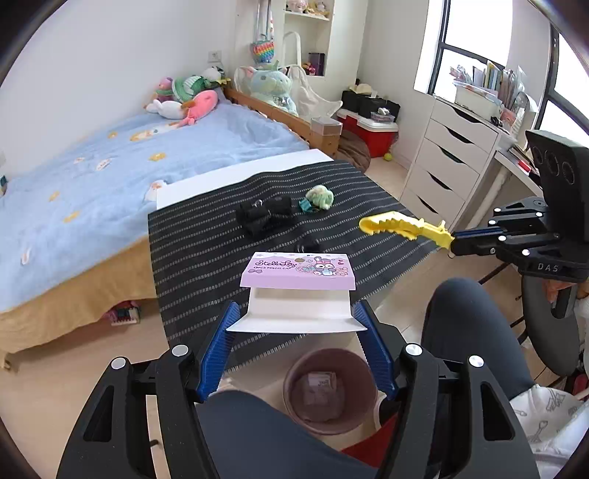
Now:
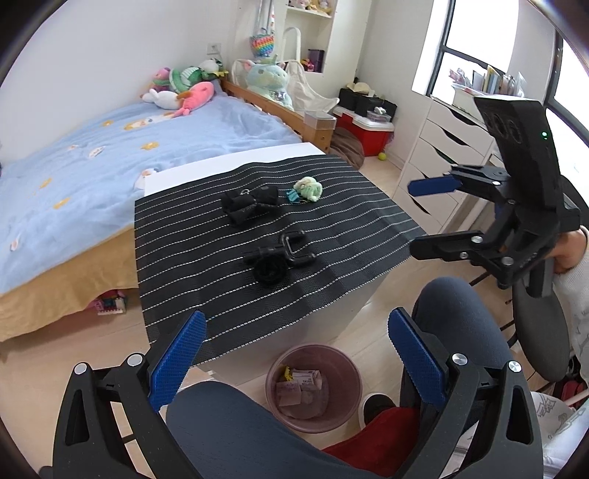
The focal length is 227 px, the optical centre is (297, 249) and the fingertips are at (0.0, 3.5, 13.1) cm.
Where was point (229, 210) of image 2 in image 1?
[245, 222]
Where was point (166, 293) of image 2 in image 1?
[187, 305]
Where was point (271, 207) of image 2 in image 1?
[285, 218]
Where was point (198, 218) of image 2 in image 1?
[213, 230]
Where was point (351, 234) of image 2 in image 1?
[363, 241]
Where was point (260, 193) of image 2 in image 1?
[274, 205]
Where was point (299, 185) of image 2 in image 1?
[311, 194]
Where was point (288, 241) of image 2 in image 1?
[304, 250]
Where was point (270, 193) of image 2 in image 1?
[284, 204]
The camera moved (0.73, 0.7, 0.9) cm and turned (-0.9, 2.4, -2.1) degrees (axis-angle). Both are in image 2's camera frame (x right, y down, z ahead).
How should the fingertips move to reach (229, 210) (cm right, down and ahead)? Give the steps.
Same point in image 1: (245, 222)
Lens distortion: small
Corrected for the turn = (245, 222) rotated by (0.9, -2.4, 2.1) degrees = (236, 216)
Shift in x = 236 - 229 = 7 px, too small to triangulate
Depth by eye ~ 28.2 cm
Right of the camera ~ -8.8 cm
Down from the camera ~ -5.1 cm
From the fingertips = (right, down, depth) - fingertips = (-8.8, -5.1, 28.2) - (0.0, 3.5, 13.1) = (-8.8, -8.6, 15.1) cm
Between the fingers? no
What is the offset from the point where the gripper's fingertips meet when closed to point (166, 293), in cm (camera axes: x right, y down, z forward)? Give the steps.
Same point in image 1: (187, 305)
Lens distortion: too large to triangulate
Depth by eye ~ 22.3 cm
Right of the camera ~ -14.8 cm
Down from the camera ~ 5.0 cm
From the fingertips = (right, down, depth) - fingertips = (-14.8, 5.0, 22.3) - (0.0, 3.5, 13.1) = (-14.8, 1.5, 9.2) cm
Between the fingers? no
